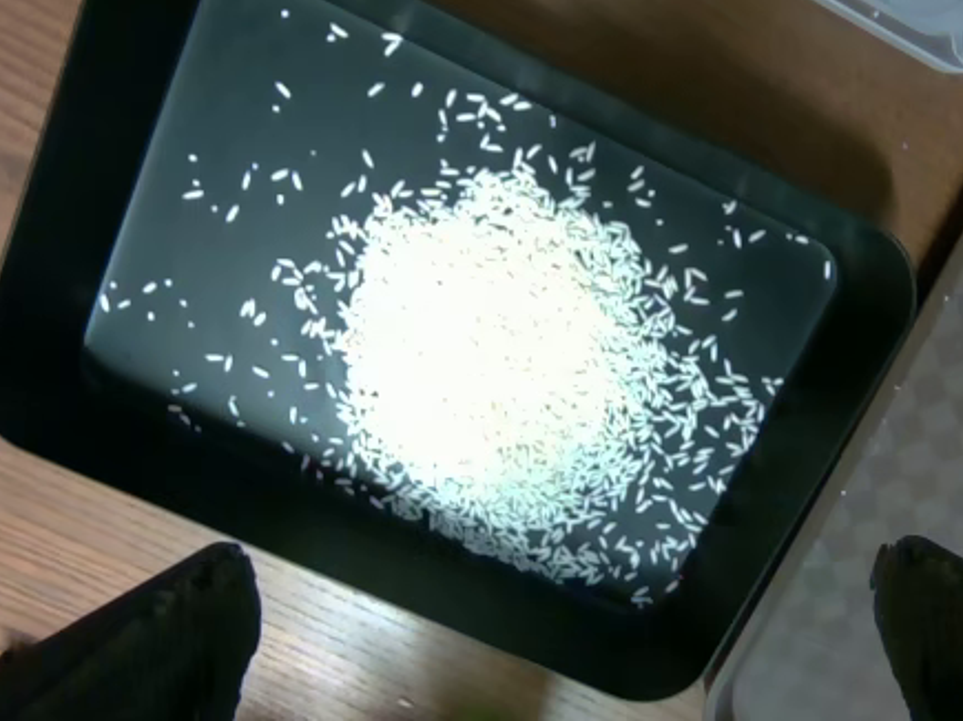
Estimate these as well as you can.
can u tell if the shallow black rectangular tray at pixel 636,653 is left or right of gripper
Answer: Right.
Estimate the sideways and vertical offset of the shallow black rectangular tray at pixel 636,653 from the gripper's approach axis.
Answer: Right by 1.2 inches; down by 6.5 inches.
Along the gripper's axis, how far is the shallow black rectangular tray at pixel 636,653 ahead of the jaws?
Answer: 4.8 inches.
